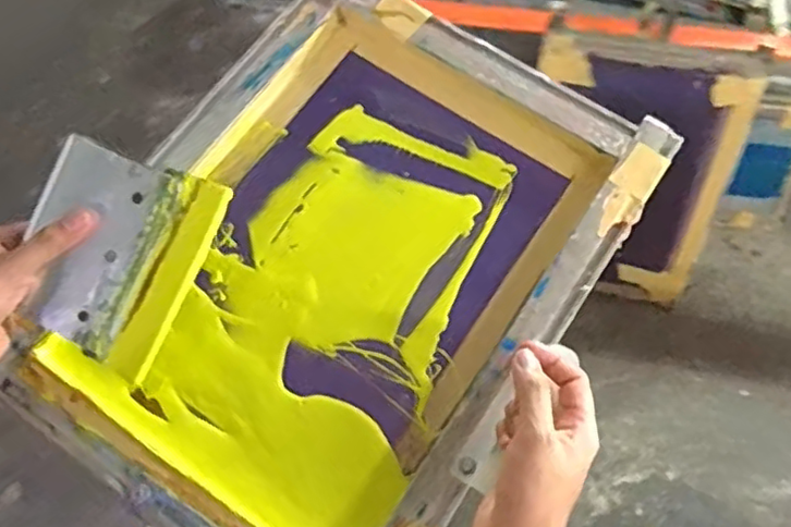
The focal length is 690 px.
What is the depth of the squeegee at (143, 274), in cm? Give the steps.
Endpoints: (172, 170), (87, 356)
True size ~ 15.2 cm
Size in the image = sqrt((172 - 87)**2 + (356 - 170)**2) = 205 px
Distance = focal length * true size / size in the image = 690 * 15.2 / 205 = 51.2 cm
